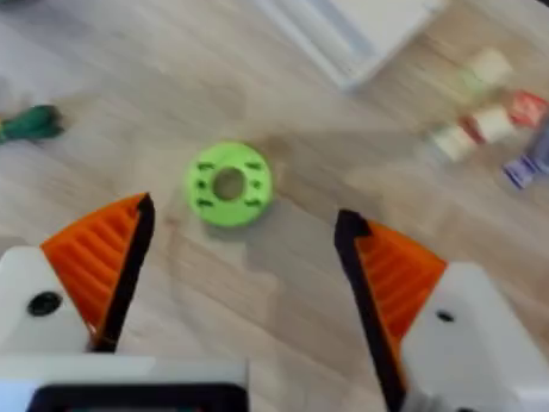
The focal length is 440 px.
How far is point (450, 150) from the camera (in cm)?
43.3
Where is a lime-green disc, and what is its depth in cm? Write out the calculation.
Position in the image: (229, 182)
Endpoints: (186, 183), (270, 183)
Span in the image = 270 − 186 = 84 px
Physical span ≈ 8.7 cm
Depth = focal length × physical span / span in the image = 440 × 8.7 / 84 = 45.6 cm
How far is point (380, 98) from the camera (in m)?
0.460
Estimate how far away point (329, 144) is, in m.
0.464
